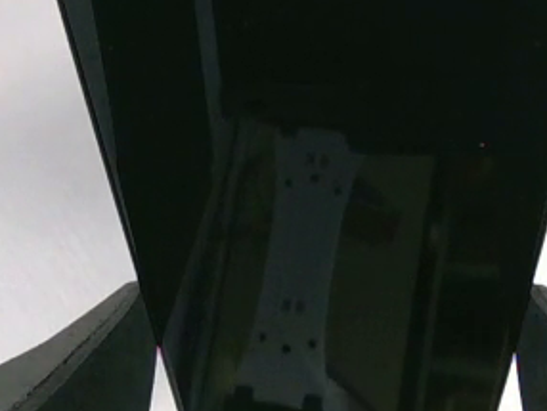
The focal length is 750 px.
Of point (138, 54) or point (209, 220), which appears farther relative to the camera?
point (209, 220)

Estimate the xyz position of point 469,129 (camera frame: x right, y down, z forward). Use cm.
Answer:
(2.8, -1.1, 10.6)

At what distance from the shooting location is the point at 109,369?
0.117 meters

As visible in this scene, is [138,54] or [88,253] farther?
[88,253]

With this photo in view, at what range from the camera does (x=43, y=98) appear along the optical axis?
13.44 inches

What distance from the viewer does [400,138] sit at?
4.28 inches

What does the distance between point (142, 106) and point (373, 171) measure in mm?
35

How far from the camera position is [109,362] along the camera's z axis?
117 mm

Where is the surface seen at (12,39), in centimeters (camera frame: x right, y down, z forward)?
(-11.2, -7.2, 33.8)

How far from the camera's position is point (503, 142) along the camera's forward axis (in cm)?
10.7

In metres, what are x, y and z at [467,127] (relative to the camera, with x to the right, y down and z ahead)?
(0.028, -0.011, 0.106)

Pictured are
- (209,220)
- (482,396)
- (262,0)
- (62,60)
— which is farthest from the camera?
(62,60)

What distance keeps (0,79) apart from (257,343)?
0.241m

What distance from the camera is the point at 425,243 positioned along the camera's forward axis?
0.124 metres

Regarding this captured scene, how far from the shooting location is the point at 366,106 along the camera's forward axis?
0.346ft

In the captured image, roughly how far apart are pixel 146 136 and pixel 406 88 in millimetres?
39

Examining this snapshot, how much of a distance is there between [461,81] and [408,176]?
19 millimetres

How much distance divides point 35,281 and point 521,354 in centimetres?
26.2

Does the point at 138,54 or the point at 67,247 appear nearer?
the point at 138,54

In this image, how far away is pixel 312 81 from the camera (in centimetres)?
10.3

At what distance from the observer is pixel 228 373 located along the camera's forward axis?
153 mm

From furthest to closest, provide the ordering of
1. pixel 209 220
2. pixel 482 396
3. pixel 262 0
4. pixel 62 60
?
pixel 62 60 > pixel 482 396 > pixel 209 220 > pixel 262 0

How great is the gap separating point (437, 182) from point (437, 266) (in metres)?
0.019
